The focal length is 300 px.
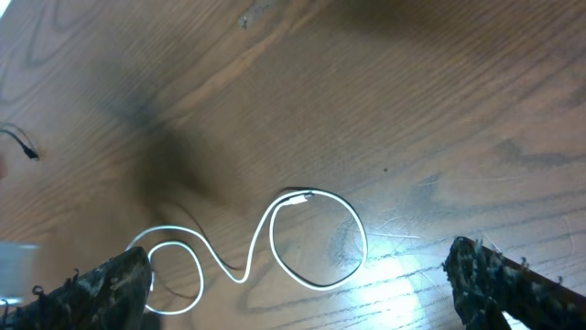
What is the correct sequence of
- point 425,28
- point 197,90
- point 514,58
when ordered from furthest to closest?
point 197,90
point 425,28
point 514,58

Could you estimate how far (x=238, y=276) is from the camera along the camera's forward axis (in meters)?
0.344

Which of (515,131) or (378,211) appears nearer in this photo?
(515,131)

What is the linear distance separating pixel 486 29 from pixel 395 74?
0.072 m

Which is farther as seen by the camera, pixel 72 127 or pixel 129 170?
pixel 72 127

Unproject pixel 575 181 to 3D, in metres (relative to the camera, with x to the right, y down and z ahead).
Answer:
(0.205, 0.013, 0.212)

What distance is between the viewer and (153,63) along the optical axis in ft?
1.193

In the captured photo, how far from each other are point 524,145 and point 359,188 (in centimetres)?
13.0

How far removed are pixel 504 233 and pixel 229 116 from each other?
0.906ft

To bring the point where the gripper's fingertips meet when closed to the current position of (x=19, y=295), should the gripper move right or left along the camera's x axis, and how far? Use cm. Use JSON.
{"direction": "left", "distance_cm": 18.9}

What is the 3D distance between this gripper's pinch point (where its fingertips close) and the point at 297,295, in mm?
244

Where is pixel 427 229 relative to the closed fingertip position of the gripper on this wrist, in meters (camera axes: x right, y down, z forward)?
(0.119, 0.022, 0.161)

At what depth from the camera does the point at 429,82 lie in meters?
0.244

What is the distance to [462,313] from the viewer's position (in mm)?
82

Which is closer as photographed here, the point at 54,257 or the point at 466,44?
the point at 466,44

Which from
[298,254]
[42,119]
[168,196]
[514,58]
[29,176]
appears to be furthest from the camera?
[29,176]

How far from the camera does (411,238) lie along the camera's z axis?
262mm

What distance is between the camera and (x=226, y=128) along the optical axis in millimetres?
330

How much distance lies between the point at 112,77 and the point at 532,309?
465mm

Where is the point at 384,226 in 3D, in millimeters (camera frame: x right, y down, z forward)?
(86, 58, 271)

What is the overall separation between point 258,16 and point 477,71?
0.207 metres

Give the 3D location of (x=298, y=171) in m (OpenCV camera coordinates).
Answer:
(0.008, 0.008, 0.300)

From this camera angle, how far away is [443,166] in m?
0.246

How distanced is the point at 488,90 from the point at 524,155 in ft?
0.184

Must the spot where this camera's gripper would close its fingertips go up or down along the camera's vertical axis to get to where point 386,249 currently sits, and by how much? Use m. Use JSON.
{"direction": "down", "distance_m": 0.044}

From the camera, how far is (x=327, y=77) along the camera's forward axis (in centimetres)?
27.9

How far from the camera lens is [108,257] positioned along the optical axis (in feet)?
1.435
